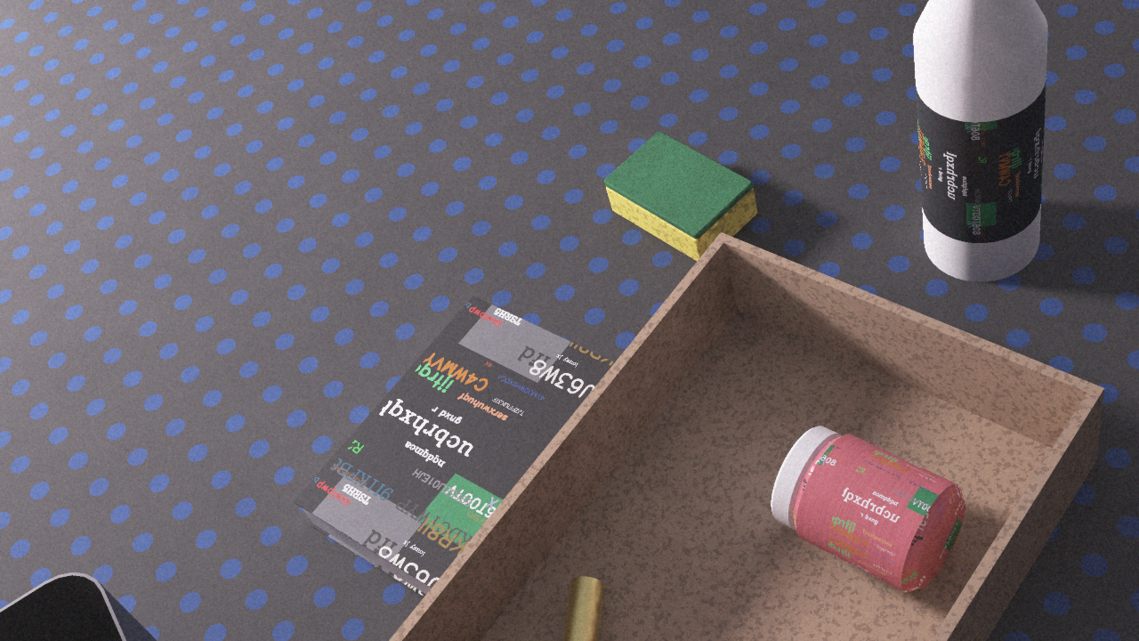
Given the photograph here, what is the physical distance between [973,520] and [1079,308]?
17.4 cm

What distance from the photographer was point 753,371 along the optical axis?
0.967 meters

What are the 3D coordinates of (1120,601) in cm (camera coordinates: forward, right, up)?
(81.8, 30.9, -15.8)

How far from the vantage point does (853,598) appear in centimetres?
85.2

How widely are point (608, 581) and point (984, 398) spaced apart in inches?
10.06

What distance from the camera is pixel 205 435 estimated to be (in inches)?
41.04

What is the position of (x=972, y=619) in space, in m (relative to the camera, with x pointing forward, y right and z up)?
(0.775, 0.214, -0.159)

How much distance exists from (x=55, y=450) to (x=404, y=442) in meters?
0.287

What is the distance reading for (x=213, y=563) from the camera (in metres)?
0.972

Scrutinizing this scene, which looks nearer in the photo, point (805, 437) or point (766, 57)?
point (805, 437)

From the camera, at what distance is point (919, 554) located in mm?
801

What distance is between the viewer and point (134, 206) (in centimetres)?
121.3

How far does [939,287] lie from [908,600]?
235mm

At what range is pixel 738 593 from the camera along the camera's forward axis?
87.0cm

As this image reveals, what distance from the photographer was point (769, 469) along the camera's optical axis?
36.14 inches

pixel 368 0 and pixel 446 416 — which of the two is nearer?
pixel 446 416

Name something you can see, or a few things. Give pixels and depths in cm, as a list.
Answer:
- sponge [680,195]: 103.6 cm
- book [449,442]: 95.1 cm

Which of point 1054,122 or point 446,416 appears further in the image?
point 1054,122
